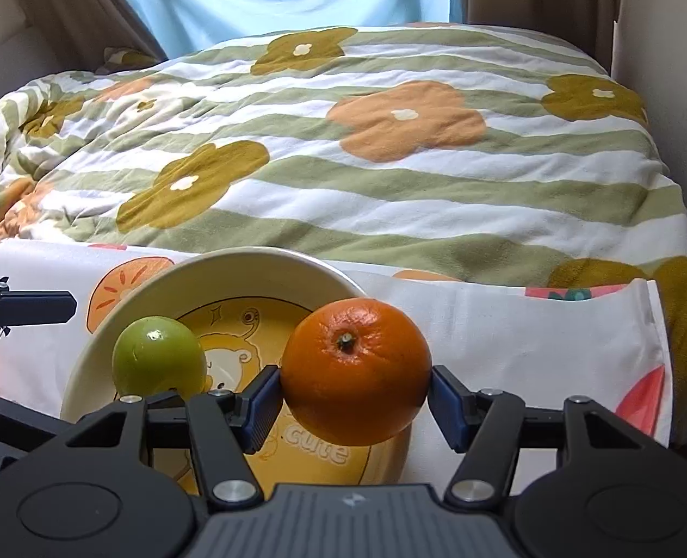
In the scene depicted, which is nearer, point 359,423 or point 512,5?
point 359,423

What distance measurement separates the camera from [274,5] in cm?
123.4

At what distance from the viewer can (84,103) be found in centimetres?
104.2

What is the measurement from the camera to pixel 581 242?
456 mm

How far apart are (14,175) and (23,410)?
1166 mm

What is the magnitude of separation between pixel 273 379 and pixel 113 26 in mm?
1848

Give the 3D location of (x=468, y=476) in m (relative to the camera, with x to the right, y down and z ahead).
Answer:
(0.021, 0.034, 0.061)

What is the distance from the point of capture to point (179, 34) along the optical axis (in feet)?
4.469

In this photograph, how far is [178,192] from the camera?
0.664m

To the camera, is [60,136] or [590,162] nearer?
[590,162]

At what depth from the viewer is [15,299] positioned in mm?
158

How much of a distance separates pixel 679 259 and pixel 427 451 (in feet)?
1.427

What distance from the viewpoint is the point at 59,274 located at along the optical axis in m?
0.323

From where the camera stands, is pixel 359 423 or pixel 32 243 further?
pixel 32 243

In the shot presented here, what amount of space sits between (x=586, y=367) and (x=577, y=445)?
15.1 centimetres

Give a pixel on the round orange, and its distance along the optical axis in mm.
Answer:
(356,370), 120 mm

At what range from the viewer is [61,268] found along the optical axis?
32.9 centimetres

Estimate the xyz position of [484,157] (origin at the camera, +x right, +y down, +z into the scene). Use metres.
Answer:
(0.223, -0.191, 0.595)
